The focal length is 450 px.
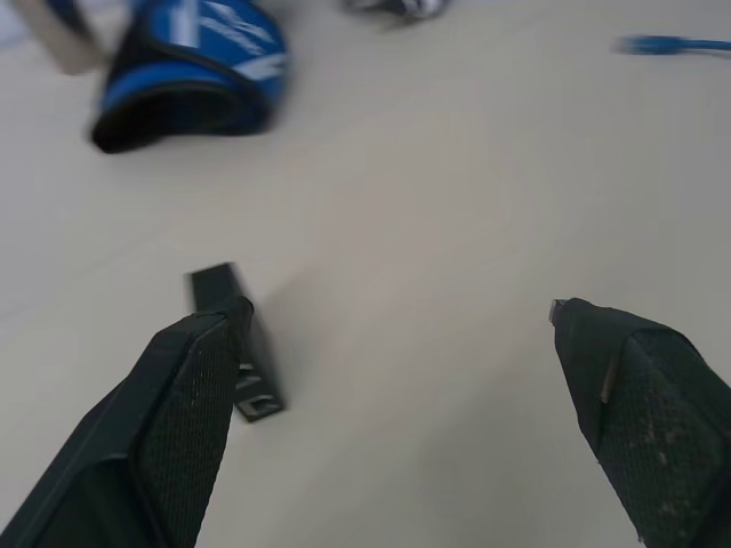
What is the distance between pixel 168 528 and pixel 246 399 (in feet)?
0.34

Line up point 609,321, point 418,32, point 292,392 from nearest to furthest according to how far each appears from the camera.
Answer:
point 609,321
point 292,392
point 418,32

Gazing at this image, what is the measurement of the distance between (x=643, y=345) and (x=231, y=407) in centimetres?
7.4

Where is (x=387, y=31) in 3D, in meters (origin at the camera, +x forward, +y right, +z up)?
(0.383, 0.019, 0.209)

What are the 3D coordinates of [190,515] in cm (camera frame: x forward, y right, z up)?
(6.8, -2.7, -3.7)

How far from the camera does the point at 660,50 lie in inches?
12.42

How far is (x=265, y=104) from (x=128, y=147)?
109 mm

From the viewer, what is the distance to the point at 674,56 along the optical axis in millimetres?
312

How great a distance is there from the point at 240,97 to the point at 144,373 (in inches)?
11.19

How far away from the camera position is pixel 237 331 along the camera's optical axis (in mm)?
92

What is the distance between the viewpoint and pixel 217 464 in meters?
0.08

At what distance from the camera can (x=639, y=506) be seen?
0.07 meters

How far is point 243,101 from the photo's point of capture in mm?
313

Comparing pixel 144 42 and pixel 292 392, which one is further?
pixel 144 42

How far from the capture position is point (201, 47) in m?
0.29

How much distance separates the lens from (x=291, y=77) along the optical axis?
359 millimetres

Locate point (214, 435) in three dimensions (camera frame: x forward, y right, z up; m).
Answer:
(0.079, -0.027, -0.028)

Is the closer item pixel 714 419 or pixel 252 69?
pixel 714 419

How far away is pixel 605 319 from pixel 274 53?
318 mm

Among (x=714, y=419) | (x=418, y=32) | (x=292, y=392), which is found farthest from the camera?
(x=418, y=32)

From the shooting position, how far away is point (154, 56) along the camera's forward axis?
0.30 meters

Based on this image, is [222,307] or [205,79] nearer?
[222,307]

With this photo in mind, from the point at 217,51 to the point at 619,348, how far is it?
306 mm
